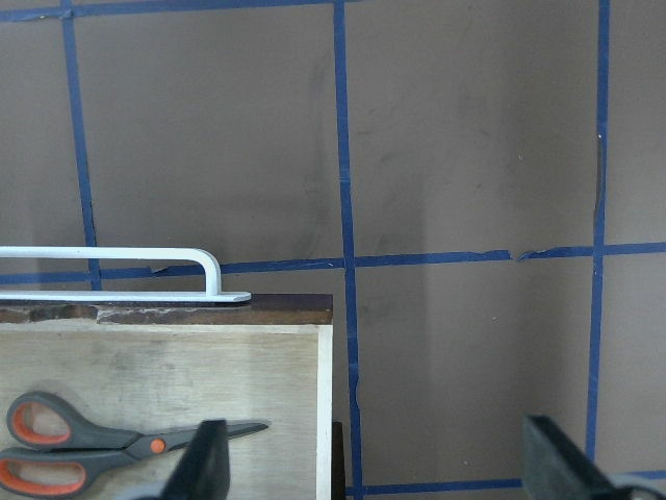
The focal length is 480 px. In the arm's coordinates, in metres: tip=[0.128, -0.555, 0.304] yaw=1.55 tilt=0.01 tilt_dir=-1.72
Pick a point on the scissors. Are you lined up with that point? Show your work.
Scissors: pixel (84, 448)
Spot straight below the gripper: (351, 281)
Error right in the image ≈ -0.201 m
Error up in the image ≈ -0.102 m
Image right, in the arm's axes = (cos(yaw), sin(yaw)) = (cos(1.55), sin(1.55)) = (0.021, 1.000)
Image up, in the arm's axes = (-sin(yaw), cos(yaw)) = (-1.000, 0.021)
Move = error right * image right + error up * image up = -0.201 * (0.021, 1.000) + (-0.102) * (-1.000, 0.021) = (0.098, -0.203) m
Goal = tip + move = (0.128, -0.555) + (0.098, -0.203) = (0.226, -0.758) m
Length of the move = sqrt(0.098^2 + (-0.203)^2) = 0.225 m
Lined up (within 0.02 m)? 0.225 >= 0.02, so no
